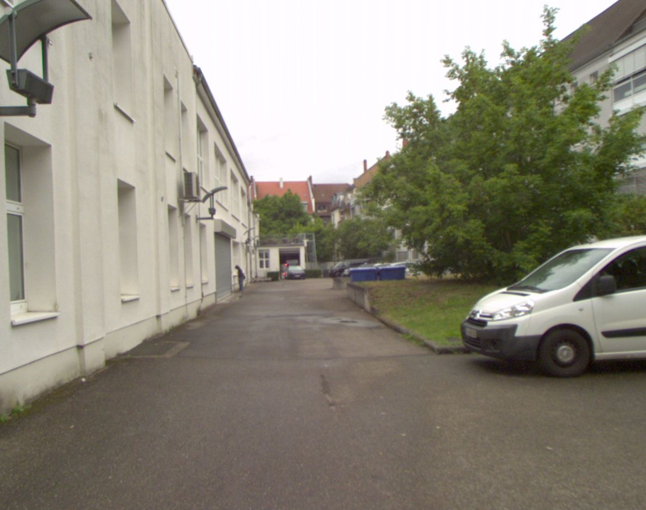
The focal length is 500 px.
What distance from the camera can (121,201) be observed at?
1024 centimetres

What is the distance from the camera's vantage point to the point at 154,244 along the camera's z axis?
11619 millimetres

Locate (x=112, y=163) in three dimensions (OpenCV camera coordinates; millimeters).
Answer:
(-3897, -1661, 9071)

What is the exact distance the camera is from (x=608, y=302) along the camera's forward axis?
6693 mm

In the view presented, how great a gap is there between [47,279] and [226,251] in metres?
19.7

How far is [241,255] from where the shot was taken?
113 ft

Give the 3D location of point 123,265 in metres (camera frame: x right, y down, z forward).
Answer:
(-4.18, 0.22, 10.22)

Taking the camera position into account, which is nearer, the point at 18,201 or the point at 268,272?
the point at 18,201

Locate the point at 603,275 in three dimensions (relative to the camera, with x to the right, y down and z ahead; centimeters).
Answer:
(367, 27, 680)

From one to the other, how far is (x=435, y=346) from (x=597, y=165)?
785 cm

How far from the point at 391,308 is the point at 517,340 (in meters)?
8.72

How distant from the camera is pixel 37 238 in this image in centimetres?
648

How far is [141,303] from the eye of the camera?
10.3 m

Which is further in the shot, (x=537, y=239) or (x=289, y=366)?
(x=537, y=239)

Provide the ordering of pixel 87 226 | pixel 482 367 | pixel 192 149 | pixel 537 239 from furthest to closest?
pixel 192 149 > pixel 537 239 > pixel 482 367 > pixel 87 226

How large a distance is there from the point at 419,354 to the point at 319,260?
5978cm

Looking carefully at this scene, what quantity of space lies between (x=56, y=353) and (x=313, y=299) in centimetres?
1764

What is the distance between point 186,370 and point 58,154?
3.88 metres

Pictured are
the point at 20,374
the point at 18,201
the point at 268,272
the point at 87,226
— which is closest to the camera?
the point at 20,374

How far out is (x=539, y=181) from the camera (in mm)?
14494

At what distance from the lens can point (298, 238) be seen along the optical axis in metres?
61.8

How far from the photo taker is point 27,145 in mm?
6014

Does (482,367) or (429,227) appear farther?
(429,227)
